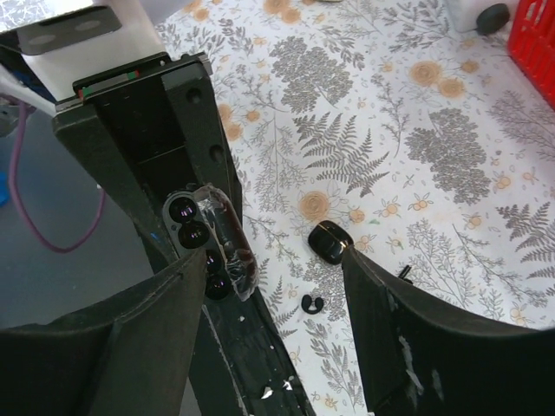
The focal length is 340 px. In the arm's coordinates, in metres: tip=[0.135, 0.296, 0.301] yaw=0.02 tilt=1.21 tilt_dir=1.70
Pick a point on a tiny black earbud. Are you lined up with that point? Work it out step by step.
Tiny black earbud: pixel (307, 299)
Spot straight below the gripper: (340, 301)
Gap right in the picture ≈ -0.039 m
Gap up in the picture ≈ 0.002 m
Picture right, in the arm's axes = (cos(yaw), sin(yaw)) = (cos(0.02), sin(0.02)) = (1.000, 0.020)
Picture up, in the arm's axes = (-sin(yaw), cos(yaw)) = (-0.020, 1.000)
Move = gap right × picture right + gap up × picture up = -0.039 × (1.000, 0.020) + 0.002 × (-0.020, 1.000) = (-0.039, 0.001) m
Goal = tip + move = (0.135, 0.296) + (-0.039, 0.001) = (0.096, 0.297) m
Distance to move = √((-0.039)² + 0.001²) = 0.039 m
Lined up (within 0.02 m)? 0.039 ≥ 0.02, so no
